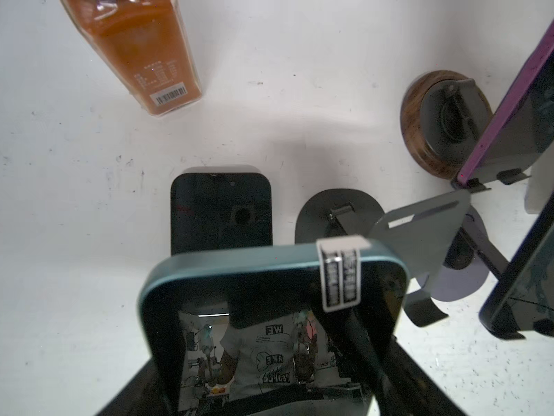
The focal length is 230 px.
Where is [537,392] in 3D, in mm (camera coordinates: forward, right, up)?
(213, 236, -156)

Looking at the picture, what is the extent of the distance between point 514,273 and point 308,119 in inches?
6.26

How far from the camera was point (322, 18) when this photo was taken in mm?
200

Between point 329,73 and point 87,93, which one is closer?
point 87,93

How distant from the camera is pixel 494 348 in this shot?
20.9cm

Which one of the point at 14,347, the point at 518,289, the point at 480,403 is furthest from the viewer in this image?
the point at 480,403

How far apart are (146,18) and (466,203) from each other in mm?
164

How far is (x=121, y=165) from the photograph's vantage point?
168 millimetres

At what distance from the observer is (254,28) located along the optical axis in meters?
0.190

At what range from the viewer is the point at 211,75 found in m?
0.182

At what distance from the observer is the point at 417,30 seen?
0.705 ft

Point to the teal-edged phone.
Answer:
[270,285]

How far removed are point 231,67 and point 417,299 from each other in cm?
20.5

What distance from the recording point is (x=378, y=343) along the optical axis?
0.074 metres

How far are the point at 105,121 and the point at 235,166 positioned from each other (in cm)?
9.7

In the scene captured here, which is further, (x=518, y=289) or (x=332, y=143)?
(x=332, y=143)

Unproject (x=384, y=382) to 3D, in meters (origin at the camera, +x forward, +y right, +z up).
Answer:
(0.067, 0.030, -0.046)

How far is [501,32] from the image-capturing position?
23.0cm
